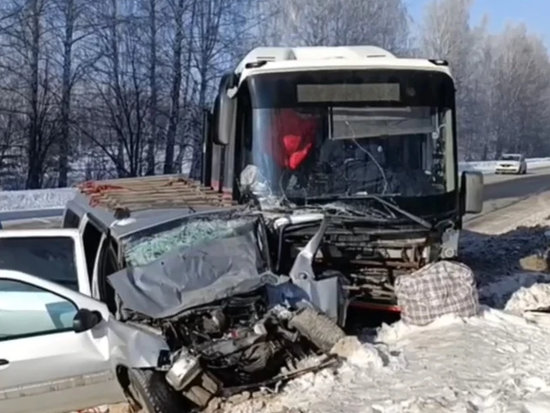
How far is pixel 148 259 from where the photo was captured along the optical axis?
7.52 meters

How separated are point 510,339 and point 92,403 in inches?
148

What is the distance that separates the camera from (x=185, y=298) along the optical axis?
715cm

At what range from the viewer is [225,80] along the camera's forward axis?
1078 centimetres

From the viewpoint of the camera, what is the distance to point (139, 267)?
735cm

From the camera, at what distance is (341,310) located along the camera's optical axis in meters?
8.14

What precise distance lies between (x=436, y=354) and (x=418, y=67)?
371cm

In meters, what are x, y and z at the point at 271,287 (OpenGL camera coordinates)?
(-0.03, -0.69, -7.65)

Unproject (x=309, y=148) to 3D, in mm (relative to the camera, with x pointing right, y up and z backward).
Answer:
(376, 633, -9719)

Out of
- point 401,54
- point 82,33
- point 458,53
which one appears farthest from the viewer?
point 458,53

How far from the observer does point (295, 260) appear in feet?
27.4

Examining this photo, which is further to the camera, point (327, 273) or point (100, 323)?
point (327, 273)

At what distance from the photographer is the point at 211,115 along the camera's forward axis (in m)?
12.2

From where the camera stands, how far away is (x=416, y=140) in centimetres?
996

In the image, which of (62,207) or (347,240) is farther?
(62,207)

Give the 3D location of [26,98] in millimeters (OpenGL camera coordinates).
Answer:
(-10629, 4624, -37882)

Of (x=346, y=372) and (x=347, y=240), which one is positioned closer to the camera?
(x=346, y=372)

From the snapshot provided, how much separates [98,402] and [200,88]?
1480 inches

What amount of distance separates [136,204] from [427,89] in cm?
351

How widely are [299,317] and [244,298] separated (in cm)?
48

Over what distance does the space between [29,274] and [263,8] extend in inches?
1700

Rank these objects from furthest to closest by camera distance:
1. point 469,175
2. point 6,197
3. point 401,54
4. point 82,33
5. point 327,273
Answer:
point 401,54 > point 82,33 > point 6,197 > point 469,175 > point 327,273

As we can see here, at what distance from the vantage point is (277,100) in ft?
31.8
